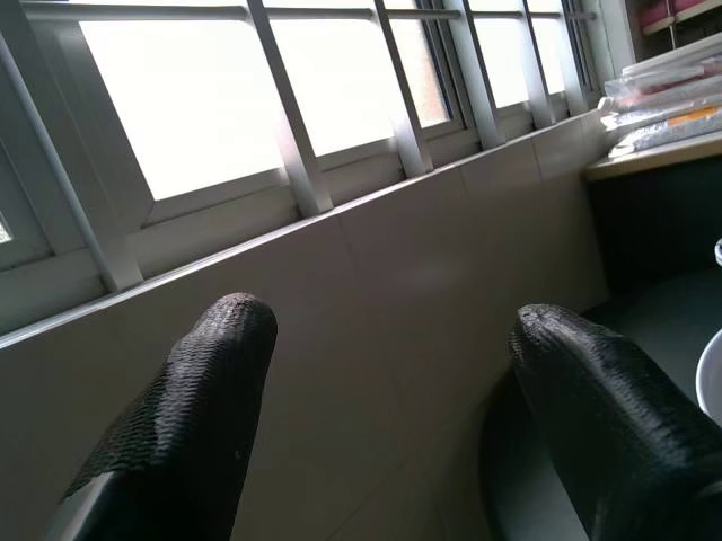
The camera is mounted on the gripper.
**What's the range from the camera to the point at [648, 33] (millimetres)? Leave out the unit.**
1189

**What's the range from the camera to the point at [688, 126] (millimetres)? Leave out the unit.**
741

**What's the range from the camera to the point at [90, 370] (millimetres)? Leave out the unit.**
263

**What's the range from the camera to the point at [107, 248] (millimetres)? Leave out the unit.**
326

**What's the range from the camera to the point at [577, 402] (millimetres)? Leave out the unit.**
75

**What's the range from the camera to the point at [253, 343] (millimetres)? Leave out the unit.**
84

